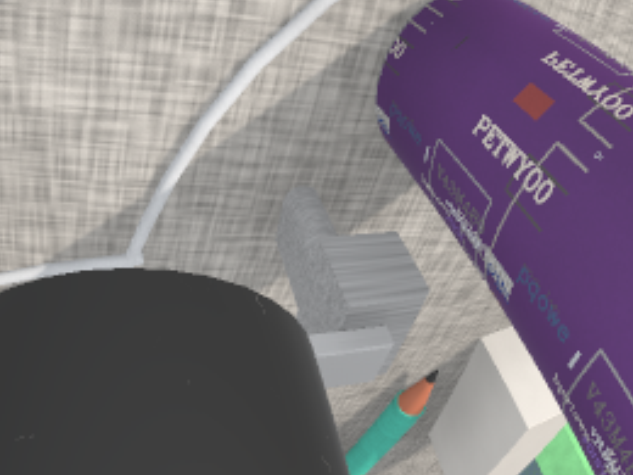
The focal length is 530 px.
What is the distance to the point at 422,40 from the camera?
116 mm

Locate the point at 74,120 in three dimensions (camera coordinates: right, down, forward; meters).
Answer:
(-0.057, -0.027, 0.114)

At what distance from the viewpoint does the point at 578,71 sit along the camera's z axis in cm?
8.9

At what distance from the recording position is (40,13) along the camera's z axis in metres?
0.094

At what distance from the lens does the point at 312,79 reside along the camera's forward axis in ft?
0.421

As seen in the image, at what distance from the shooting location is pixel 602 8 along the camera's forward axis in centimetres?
14.8

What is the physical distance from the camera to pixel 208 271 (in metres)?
0.162

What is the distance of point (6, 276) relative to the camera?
0.448 feet

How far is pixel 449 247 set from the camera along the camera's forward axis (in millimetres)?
194

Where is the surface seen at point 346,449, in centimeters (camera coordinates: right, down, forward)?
(2.4, 12.2, 30.0)
